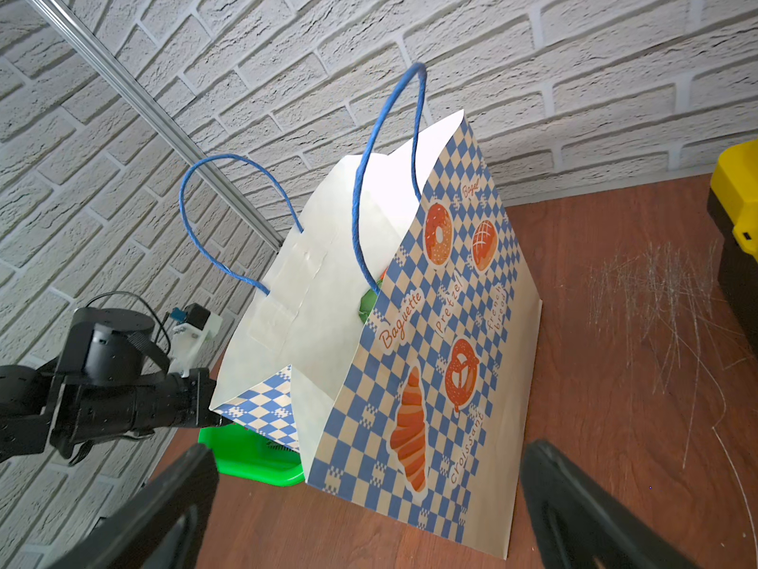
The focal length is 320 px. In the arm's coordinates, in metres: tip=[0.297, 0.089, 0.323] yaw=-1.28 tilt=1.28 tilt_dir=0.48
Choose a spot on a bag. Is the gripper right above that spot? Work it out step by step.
Bag: at (394, 394)
Going straight down, the gripper lands at: (555, 560)
Offset right in the image ≈ -0.036 m
Offset up in the image ≈ 0.061 m
Image right, in the arm's axes = (cos(yaw), sin(yaw)) = (cos(-1.28), sin(-1.28)) = (0.287, -0.958)
Image up, in the arm's axes = (-sin(yaw), cos(yaw)) = (0.958, 0.287)
Move = offset right × image right + offset up × image up = -0.036 × (0.287, -0.958) + 0.061 × (0.958, 0.287) = (0.048, 0.052) m
Target = tip + move = (0.297, 0.089) + (0.048, 0.052) = (0.345, 0.141) m
Distance to move = √(0.048² + 0.052²) = 0.071 m
Lined up (within 0.02 m)? 0.071 ≥ 0.02, so no
